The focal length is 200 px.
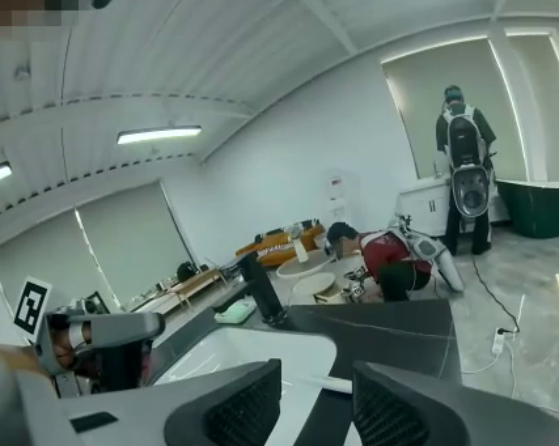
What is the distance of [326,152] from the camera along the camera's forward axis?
300.6cm

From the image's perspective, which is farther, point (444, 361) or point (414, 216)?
point (414, 216)

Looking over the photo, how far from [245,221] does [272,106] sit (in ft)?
7.729

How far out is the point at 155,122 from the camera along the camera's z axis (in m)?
2.743

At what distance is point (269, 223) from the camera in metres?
4.082

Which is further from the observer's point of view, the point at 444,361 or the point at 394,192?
the point at 394,192

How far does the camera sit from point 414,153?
2301 millimetres

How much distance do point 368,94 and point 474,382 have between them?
128.79 inches

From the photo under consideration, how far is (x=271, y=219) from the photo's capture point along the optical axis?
4013mm

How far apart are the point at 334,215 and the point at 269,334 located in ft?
8.710

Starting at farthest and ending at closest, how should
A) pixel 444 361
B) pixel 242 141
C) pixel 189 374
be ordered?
pixel 242 141
pixel 189 374
pixel 444 361

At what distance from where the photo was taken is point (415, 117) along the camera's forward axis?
85.66 inches

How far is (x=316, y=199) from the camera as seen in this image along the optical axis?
3319 millimetres

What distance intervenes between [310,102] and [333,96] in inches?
14.36

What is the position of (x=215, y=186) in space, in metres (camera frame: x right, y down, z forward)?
(-1.495, -0.872, 4.689)

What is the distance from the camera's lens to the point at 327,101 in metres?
2.783

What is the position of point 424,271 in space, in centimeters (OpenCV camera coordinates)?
(95.8, 29.0, 105.9)

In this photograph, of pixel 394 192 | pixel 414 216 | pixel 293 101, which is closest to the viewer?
pixel 414 216

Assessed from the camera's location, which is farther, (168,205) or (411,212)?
(168,205)

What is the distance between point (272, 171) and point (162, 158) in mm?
2447

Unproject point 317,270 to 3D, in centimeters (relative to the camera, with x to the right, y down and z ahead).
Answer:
(32.0, 39.8, 162.1)

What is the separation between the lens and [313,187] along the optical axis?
3292mm

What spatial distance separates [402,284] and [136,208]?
4555mm
